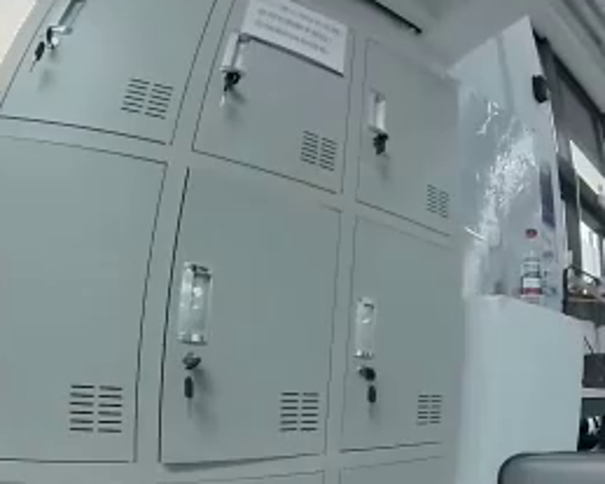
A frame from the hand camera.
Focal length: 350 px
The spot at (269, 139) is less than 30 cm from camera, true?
Nope.
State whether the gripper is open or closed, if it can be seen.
Can't tell; no gripper jaws clearly visible
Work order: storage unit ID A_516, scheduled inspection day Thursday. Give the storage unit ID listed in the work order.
The storage unit ID is A_516.
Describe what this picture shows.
A tilted view of a bank of grey-green metal doors with vents and keys hanging from their locks, beside a pale surface with a plastic bottle standing on it.
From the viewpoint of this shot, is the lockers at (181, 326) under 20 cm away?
Nope.
